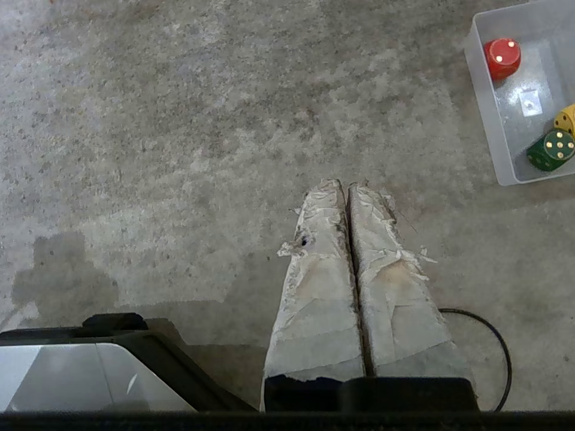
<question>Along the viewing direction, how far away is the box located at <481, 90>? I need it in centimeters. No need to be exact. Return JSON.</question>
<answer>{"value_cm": 60}</answer>
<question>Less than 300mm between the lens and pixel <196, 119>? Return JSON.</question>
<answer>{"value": false}</answer>
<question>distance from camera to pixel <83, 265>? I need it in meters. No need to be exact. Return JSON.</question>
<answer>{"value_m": 0.68}</answer>
